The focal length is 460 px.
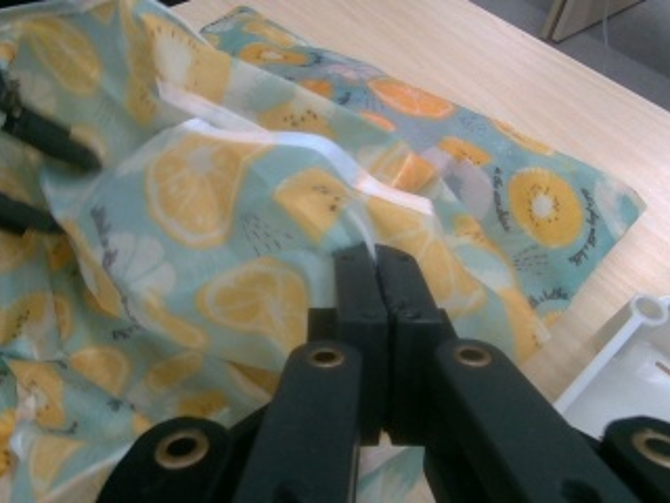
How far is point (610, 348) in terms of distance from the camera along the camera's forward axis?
20.3 centimetres

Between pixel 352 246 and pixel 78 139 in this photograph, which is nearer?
pixel 352 246

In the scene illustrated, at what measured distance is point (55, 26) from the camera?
20.1 centimetres

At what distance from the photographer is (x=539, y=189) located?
0.879 feet

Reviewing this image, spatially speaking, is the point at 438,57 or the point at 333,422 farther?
the point at 438,57

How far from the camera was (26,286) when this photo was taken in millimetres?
237

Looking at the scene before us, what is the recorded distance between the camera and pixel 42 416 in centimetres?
20.7

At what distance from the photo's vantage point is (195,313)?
0.14 meters

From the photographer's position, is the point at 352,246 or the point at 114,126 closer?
the point at 352,246

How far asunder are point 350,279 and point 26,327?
8.36 inches

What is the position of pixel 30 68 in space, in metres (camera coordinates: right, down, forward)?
(-0.138, -0.083, 0.203)

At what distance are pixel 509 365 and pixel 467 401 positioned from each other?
0.01 metres

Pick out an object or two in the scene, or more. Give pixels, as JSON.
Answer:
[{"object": "fabric", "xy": [231, 210]}]

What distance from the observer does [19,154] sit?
222mm

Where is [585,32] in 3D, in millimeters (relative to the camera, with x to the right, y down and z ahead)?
(841, -736, 1530)

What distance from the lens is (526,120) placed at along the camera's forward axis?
1.122 feet

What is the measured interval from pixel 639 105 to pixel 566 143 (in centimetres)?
8.3

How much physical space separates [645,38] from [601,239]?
1.68 metres
